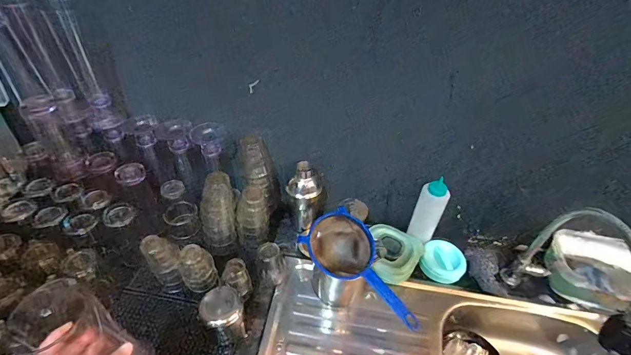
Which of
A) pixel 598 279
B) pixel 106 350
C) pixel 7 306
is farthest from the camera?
pixel 598 279

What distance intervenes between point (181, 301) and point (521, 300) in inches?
29.03

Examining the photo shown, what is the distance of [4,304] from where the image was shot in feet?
1.880

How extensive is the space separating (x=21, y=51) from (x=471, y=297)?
41.53 inches

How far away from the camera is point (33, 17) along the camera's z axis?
629 millimetres

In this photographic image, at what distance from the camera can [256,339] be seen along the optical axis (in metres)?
0.645

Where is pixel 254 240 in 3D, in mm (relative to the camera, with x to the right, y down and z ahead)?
(-145, 150, 800)

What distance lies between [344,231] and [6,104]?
33.58 inches

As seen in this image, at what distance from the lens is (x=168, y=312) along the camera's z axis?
0.660 m

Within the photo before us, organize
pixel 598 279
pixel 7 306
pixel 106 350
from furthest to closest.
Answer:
pixel 598 279
pixel 7 306
pixel 106 350

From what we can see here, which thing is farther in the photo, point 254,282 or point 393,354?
point 254,282

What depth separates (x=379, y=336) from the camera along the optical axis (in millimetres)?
678

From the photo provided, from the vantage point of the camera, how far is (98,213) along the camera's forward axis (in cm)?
67.6

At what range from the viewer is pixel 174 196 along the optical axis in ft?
2.508

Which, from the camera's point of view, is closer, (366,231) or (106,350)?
(106,350)

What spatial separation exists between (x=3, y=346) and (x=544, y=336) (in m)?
1.046

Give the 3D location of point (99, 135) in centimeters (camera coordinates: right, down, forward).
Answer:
(-49.5, -9.6, 76.7)

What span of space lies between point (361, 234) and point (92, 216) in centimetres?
54.2

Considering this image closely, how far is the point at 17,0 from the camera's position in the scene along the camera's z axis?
0.613 metres

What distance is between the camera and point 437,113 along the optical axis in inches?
26.63

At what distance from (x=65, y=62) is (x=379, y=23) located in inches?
25.10

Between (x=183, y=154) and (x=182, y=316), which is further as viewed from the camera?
(x=183, y=154)

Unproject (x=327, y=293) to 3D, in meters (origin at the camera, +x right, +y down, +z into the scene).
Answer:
(0.025, 0.247, 0.717)
